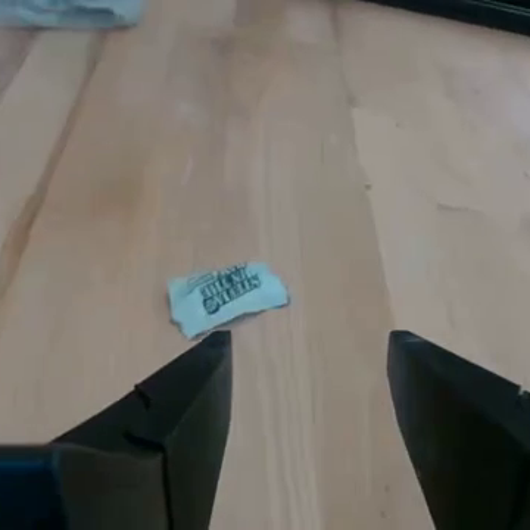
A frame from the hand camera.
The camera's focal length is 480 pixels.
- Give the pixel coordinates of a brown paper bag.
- Not in frame.
- Find a loose packet and give the pixel.
- column 228, row 295
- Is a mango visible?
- No.
